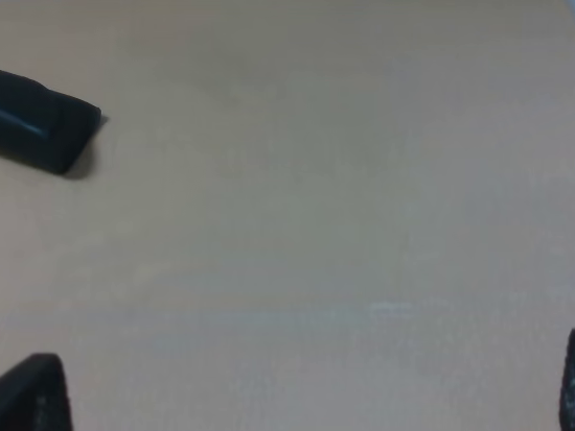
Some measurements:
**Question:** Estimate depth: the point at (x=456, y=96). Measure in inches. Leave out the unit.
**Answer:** 22.7

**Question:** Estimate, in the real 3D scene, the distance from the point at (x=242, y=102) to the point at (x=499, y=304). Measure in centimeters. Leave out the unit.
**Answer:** 27.8

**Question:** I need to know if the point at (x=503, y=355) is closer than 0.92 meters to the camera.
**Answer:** Yes.

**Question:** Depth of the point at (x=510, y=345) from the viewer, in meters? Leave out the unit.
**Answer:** 0.412

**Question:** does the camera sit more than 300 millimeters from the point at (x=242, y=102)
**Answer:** Yes.

